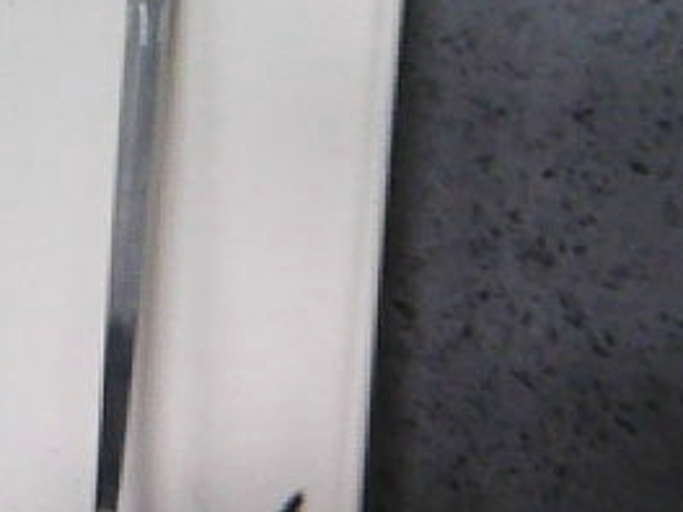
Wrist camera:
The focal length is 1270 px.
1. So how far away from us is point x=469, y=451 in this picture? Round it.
9in
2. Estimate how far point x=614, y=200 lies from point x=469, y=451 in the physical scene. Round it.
2in
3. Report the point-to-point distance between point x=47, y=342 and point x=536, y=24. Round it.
4in
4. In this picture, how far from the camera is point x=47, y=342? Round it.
9in
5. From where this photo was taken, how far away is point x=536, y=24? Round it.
10in
